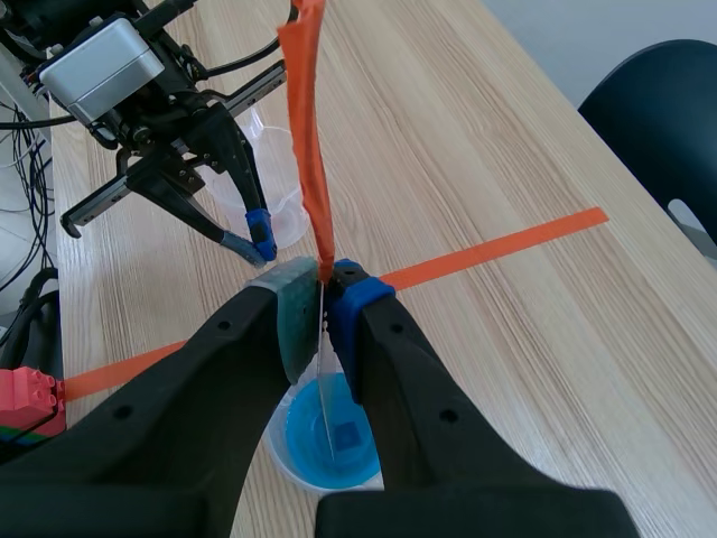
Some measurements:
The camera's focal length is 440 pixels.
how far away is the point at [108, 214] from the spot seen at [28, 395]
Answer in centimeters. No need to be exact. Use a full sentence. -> As the crow flies, the spot seen at [28, 395] to the point at [108, 214] is 20 centimeters.
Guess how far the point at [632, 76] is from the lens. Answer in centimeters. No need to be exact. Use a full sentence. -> The camera is separated from the point at [632, 76] by 53 centimeters.
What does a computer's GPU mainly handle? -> graphics processing
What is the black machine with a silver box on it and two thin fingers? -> a robot gripper
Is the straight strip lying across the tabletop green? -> No, the strip across the tabletop is orange.
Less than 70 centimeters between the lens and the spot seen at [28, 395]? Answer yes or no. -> yes
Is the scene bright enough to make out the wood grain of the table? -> Yes, the scene is well lit and the wood grain shows clearly.
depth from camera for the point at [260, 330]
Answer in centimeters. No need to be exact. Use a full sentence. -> In camera coordinates, the point at [260, 330] has a depth of 9 centimeters.
